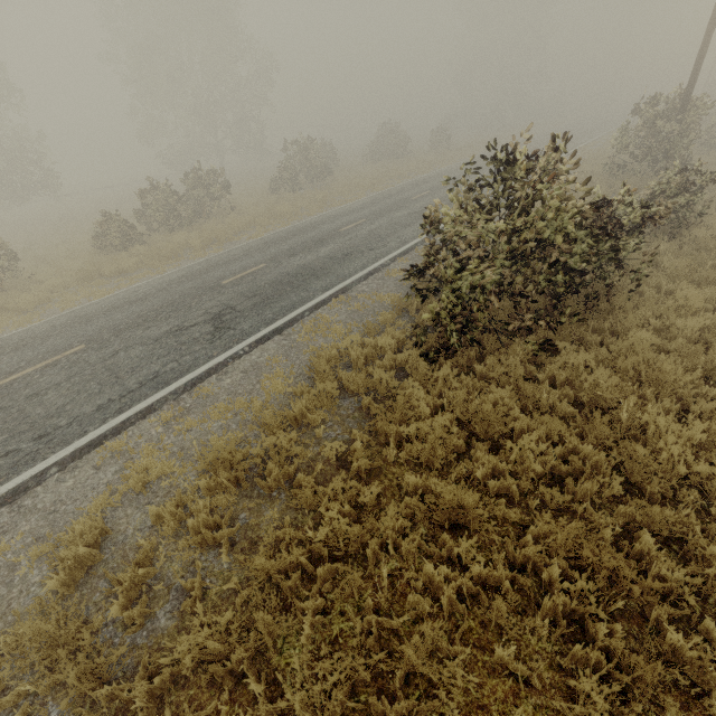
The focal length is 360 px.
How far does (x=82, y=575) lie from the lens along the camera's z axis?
4234mm

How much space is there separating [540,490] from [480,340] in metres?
3.69

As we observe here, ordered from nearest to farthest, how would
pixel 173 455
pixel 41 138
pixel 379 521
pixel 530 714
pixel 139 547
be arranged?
pixel 530 714, pixel 379 521, pixel 139 547, pixel 173 455, pixel 41 138

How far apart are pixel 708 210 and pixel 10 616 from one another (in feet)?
61.6

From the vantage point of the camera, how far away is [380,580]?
3.69m

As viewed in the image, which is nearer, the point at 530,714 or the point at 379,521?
the point at 530,714

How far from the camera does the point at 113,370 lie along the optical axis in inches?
304

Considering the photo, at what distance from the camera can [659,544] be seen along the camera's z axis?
144 inches

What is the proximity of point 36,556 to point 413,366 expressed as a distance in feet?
19.5

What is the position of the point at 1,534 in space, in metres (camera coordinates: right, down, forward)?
(-4.89, 2.42, 4.91)

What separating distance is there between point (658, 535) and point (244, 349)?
24.6 feet

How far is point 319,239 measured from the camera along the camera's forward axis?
558 inches

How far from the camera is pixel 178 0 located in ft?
93.4

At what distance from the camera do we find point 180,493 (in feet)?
15.7

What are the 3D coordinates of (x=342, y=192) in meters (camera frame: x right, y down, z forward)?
(-0.99, -10.87, 23.58)

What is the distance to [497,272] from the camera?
18.6 ft

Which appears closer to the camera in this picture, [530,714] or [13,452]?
[530,714]

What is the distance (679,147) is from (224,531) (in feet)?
68.0

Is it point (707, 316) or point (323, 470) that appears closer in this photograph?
point (323, 470)

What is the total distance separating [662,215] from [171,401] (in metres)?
10.1

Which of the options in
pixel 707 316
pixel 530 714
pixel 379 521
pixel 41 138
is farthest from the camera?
pixel 41 138

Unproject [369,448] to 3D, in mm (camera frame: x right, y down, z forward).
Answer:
(184, 1408, 5598)
